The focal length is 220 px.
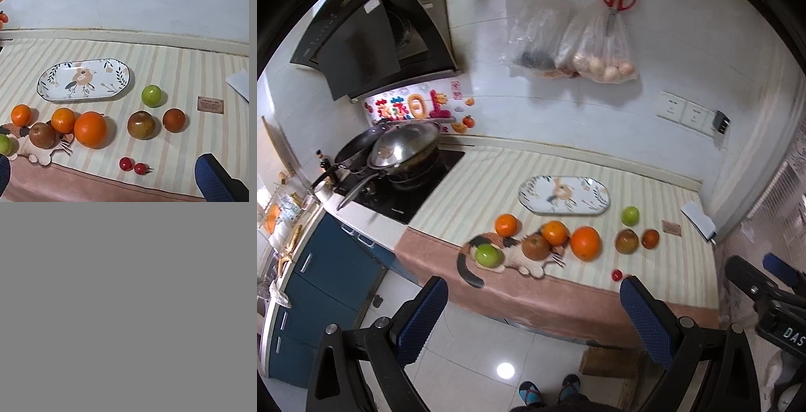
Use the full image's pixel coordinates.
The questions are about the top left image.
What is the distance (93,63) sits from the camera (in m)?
0.680

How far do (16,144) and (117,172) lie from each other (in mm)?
280

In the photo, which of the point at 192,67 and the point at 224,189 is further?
the point at 192,67

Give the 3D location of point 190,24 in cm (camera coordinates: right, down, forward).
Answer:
(21.4, -24.1, 65.9)

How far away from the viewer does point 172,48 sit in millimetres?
726

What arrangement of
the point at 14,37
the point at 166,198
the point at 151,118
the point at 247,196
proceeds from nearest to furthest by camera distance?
the point at 247,196, the point at 166,198, the point at 151,118, the point at 14,37

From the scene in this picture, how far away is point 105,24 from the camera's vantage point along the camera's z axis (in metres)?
0.740

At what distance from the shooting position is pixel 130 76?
0.660 m

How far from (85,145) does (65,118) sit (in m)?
0.086

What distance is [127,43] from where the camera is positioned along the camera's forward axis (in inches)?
30.04

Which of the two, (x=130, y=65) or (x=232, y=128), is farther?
(x=130, y=65)

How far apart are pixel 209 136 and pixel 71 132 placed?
342mm

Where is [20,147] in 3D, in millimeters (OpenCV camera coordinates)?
(-269, 125, 528)

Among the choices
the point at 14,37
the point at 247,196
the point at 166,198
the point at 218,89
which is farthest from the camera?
the point at 14,37

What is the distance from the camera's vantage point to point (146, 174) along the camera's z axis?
46.5 cm

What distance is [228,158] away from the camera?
1.532ft

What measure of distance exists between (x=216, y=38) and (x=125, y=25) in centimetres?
30.9

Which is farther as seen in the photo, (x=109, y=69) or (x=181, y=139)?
(x=109, y=69)

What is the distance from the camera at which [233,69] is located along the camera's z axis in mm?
644

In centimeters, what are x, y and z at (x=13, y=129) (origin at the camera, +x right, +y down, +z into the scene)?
(-30.8, 8.3, 56.7)

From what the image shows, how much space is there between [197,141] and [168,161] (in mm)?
88

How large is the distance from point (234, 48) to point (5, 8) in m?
0.881

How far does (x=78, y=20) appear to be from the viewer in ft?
2.471
